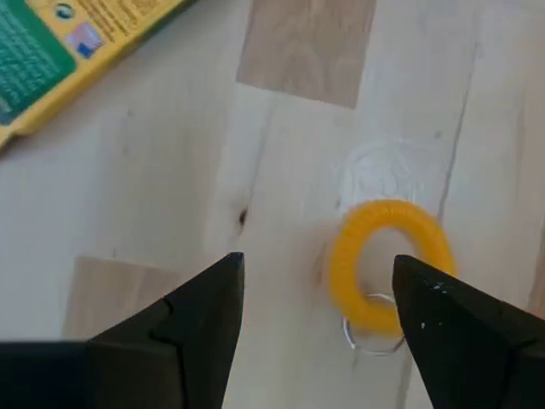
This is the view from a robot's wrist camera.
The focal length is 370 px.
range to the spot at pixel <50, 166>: 5.3 inches.
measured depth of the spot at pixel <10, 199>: 5.3 inches.
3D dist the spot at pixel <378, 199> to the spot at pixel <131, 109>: 3.9 inches.
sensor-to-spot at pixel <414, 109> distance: 5.6 inches.
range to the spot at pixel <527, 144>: 5.7 inches.
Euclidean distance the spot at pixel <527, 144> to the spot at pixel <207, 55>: 5.2 inches.
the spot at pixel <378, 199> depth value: 5.6 inches.
